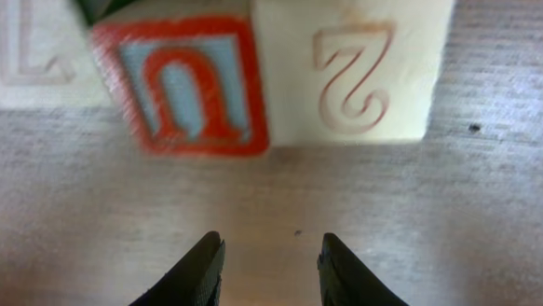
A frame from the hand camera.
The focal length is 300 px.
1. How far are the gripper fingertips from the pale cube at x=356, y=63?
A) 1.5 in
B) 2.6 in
B
